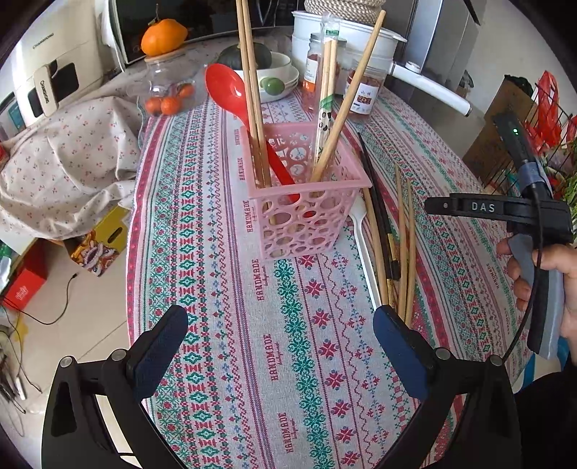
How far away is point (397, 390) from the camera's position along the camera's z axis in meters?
0.149

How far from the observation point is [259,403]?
14.5cm

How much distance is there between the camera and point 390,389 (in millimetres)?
151

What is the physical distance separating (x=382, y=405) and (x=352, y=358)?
5.9cm

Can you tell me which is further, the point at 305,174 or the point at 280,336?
the point at 305,174

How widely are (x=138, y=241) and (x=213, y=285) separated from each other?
0.107 m

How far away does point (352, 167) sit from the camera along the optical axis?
13.7 centimetres

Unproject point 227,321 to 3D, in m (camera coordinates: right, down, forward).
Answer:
(-0.047, 0.067, 0.179)

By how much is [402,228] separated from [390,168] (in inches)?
4.40

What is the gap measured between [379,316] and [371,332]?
9.7 centimetres

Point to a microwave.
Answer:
[188, 21]

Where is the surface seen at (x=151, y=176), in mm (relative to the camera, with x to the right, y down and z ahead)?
(-175, -89, 249)

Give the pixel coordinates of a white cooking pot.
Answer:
(346,36)

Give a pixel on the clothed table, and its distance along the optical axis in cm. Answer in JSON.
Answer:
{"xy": [296, 360], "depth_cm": 16.5}

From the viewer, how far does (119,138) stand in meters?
0.350

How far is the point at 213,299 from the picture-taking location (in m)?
0.187

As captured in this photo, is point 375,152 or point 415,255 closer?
point 415,255

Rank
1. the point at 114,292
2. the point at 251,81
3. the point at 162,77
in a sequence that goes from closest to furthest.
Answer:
the point at 251,81
the point at 162,77
the point at 114,292

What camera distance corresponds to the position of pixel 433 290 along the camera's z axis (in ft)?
0.647

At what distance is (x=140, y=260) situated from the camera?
198 millimetres
